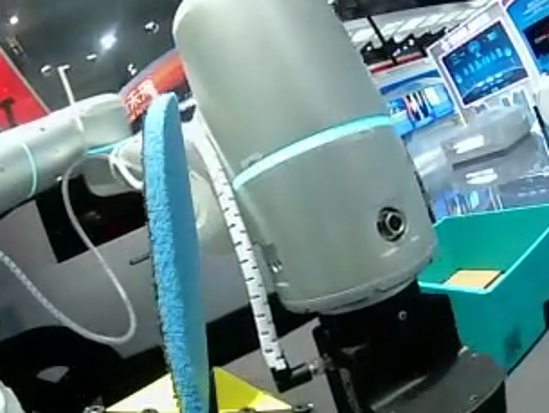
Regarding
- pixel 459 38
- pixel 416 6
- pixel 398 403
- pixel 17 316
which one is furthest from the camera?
pixel 416 6

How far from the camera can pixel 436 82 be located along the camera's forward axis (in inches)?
278.65

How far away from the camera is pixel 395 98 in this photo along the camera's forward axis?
731.1 cm

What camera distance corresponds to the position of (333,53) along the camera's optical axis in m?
0.178

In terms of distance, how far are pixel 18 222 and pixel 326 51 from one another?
2799mm

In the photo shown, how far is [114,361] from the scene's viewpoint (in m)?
2.350

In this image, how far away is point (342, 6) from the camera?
286.46 inches

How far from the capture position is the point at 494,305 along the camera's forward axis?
1.382 ft

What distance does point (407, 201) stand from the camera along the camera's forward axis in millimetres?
175

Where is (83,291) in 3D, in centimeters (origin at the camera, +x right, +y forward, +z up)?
(-130.0, 234.6, -57.9)

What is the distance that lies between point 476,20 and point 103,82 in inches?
293.32

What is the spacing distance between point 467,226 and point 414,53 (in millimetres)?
8325

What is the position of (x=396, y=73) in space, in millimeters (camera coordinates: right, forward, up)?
(2636, 7388, 2758)

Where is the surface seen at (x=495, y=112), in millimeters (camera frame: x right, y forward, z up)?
(4081, 5959, 1710)

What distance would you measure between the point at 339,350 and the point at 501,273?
0.709 meters

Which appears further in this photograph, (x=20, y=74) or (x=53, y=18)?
(x=20, y=74)

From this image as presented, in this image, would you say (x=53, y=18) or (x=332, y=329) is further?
(x=53, y=18)

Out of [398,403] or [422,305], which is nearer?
[398,403]

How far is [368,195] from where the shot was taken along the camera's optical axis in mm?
168

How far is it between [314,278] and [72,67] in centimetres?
725.0

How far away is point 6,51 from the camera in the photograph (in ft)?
16.047

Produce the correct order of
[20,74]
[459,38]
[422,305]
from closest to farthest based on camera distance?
[422,305] < [20,74] < [459,38]

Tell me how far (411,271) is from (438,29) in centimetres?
945.4
